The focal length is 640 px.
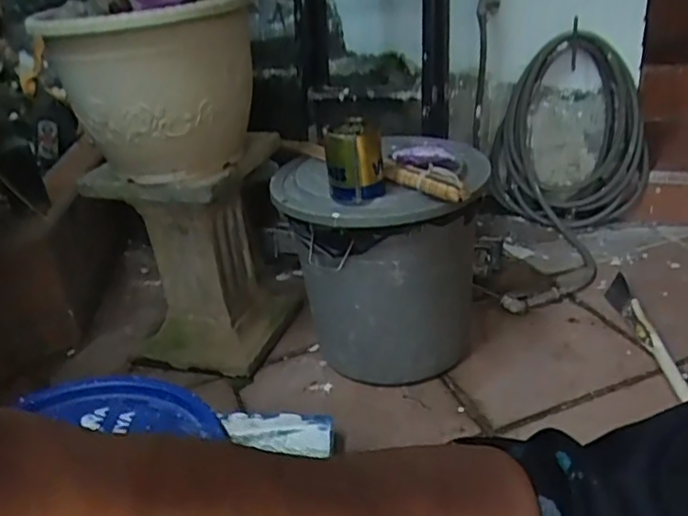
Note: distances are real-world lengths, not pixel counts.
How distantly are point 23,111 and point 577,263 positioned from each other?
1.756 metres

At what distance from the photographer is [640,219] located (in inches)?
62.96

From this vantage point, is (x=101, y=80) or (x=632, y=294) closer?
(x=101, y=80)

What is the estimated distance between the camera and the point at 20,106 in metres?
2.060

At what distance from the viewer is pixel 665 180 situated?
1.549 metres

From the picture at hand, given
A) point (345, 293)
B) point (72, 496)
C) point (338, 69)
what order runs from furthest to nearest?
point (338, 69), point (345, 293), point (72, 496)

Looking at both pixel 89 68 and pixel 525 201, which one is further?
pixel 525 201

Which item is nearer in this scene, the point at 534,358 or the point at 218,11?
the point at 218,11

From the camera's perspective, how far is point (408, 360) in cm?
121.0

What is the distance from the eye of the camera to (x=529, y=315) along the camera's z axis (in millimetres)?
1364

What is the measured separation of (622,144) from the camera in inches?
62.01

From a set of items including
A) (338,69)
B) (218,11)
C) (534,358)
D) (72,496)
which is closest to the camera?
(72,496)

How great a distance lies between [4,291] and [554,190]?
1316 millimetres

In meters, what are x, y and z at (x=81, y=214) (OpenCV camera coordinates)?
(-0.647, -0.107, 1.570)

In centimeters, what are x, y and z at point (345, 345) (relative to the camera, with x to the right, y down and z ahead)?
(0.3, 16.4, 119.5)

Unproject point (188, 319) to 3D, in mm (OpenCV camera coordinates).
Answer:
(-337, 132, 1384)

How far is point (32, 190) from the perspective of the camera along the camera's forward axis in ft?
4.846

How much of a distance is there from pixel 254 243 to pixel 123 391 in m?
0.934

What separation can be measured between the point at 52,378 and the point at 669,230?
1.501 meters

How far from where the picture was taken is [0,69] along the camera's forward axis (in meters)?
2.094

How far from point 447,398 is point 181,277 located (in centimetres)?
60.9

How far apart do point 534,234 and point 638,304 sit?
1.341ft

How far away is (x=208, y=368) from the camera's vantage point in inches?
54.34
